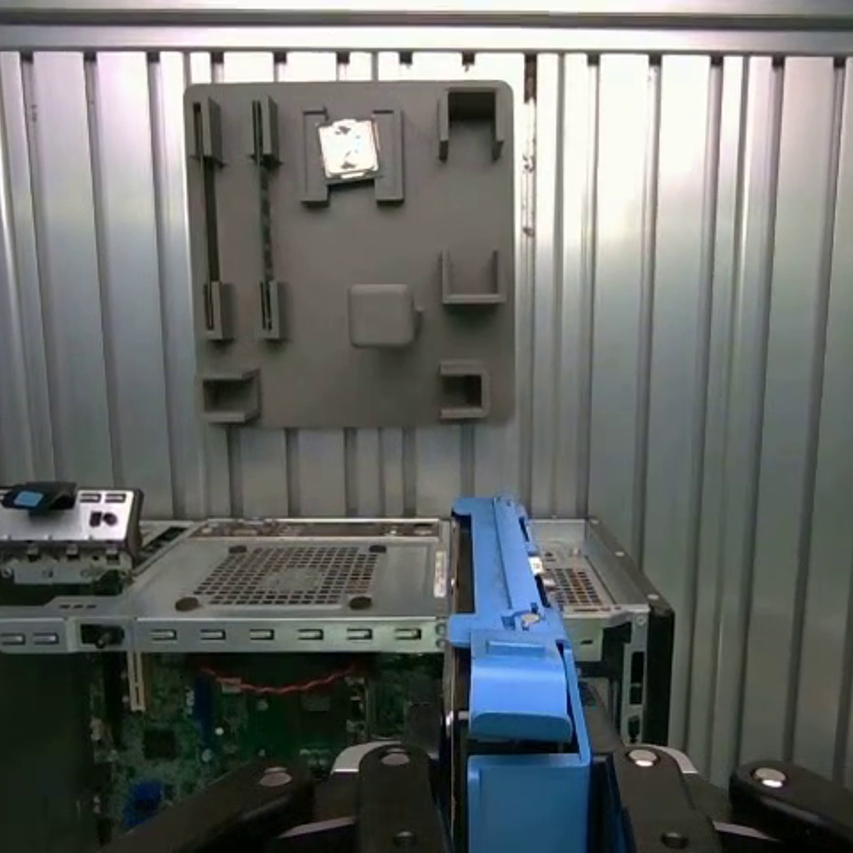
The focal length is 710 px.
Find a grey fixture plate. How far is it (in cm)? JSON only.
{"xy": [354, 301], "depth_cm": 32.2}
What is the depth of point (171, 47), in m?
0.437
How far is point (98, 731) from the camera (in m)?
0.482
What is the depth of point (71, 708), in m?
0.467
